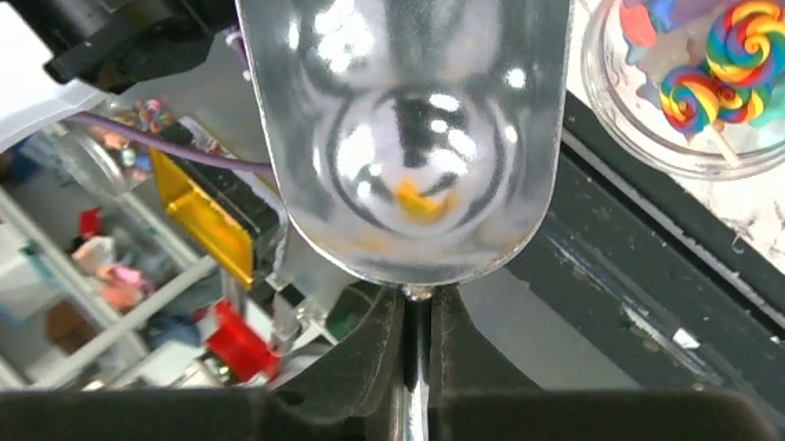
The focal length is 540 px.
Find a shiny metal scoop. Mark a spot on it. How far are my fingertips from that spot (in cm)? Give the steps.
Where the fingertips would meet: at (423, 294), depth ≈ 14.9 cm
Shiny metal scoop: at (407, 11), depth ≈ 10.5 cm
Ahead = object depth − fingertip depth = 10.5 − 14.9 = -4.4 cm
Right of the fingertips ≈ -0.1 cm
Down from the fingertips ≈ -6.1 cm
Straight-line distance = √(ahead² + right² + down²) = √((-4.4)² + (-0.1)² + (-6.1)²) = 7.5 cm
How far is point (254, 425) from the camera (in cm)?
3.2
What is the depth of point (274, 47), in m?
0.106
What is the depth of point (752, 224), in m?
0.270
